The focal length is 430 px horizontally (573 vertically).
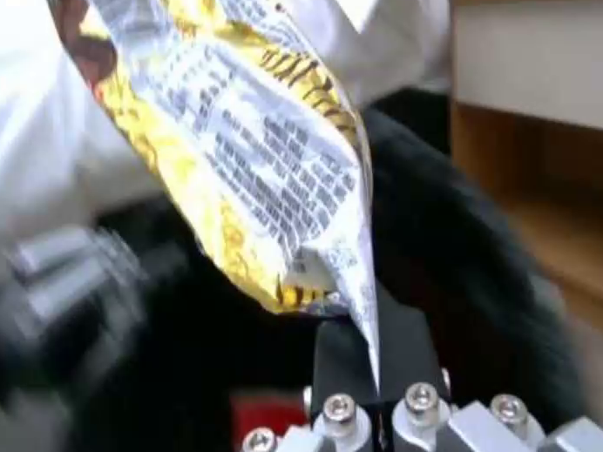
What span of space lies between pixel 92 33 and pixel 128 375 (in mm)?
144

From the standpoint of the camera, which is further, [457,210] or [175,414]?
[175,414]

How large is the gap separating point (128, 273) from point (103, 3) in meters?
0.129

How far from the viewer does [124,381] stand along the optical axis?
0.762 feet

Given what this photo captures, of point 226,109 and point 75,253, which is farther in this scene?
point 75,253

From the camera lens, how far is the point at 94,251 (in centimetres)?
24.4

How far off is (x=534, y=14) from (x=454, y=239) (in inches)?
22.88

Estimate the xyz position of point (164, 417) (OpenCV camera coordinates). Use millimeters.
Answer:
(-80, 84, 257)

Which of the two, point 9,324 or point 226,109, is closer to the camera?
point 226,109

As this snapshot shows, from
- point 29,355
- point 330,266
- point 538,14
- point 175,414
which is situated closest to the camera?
point 330,266

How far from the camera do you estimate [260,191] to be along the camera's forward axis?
11.1cm

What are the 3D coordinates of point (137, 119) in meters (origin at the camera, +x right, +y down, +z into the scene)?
(-0.047, -0.023, 0.128)

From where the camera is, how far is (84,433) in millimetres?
214

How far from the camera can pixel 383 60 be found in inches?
30.25

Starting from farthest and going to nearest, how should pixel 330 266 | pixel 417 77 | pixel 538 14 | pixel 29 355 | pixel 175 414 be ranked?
pixel 417 77 → pixel 538 14 → pixel 175 414 → pixel 29 355 → pixel 330 266

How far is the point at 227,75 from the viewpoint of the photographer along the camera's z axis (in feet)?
0.389

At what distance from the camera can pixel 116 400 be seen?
229mm

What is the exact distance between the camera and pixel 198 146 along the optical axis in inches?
4.72

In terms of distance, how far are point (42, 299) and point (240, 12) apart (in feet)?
0.505

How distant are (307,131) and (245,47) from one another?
28 millimetres

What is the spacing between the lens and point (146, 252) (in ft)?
0.824

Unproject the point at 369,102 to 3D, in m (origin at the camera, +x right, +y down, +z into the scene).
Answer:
(0.129, -0.176, 0.804)
